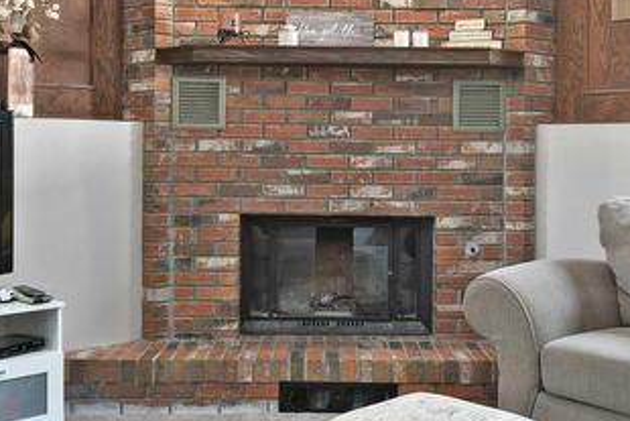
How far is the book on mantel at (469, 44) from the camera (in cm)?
406.6
